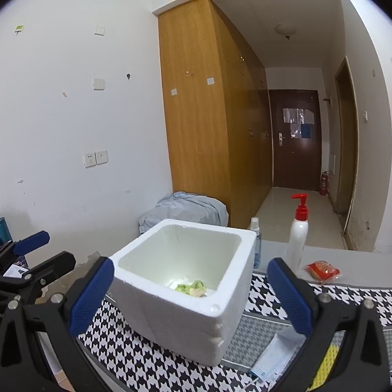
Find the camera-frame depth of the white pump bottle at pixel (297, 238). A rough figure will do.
The camera is 32 centimeters from the white pump bottle at pixel (297, 238).
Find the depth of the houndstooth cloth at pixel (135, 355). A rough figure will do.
The camera is 21 centimeters from the houndstooth cloth at pixel (135, 355).
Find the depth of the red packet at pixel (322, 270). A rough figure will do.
The camera is 33 centimeters from the red packet at pixel (322, 270).
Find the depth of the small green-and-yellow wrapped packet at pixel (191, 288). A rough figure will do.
The camera is 30 centimeters from the small green-and-yellow wrapped packet at pixel (191, 288).
